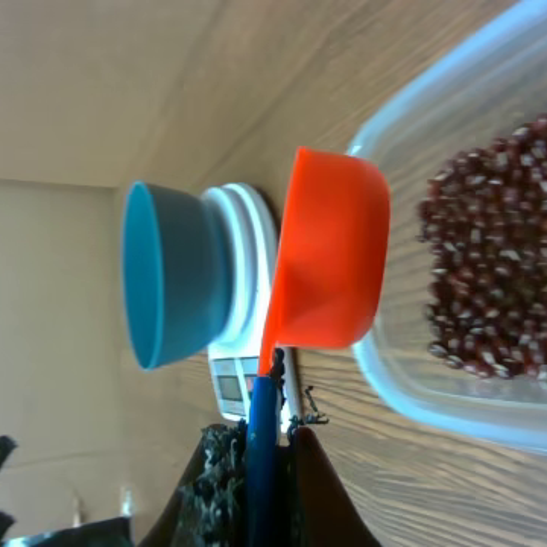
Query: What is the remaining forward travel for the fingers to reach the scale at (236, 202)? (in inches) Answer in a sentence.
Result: Ignoring sideways offset, the scale at (236, 202) is ahead of the fingertips along the gripper's pointing direction by 13.0 inches.
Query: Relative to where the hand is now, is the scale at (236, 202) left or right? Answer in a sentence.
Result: With respect to the fingers, the scale at (236, 202) is located on the left.
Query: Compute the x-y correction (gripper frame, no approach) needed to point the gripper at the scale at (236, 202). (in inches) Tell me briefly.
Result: It's 1.4 inches left and 1.9 inches down.
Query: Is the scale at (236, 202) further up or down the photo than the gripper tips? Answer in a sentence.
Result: The scale at (236, 202) is further up in the photo.
